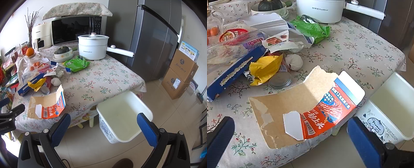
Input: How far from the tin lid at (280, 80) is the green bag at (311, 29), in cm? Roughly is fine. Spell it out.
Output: twenty-nine centimetres
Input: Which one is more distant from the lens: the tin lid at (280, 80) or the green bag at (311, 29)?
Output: the green bag
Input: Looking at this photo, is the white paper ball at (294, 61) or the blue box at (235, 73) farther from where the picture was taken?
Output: the white paper ball
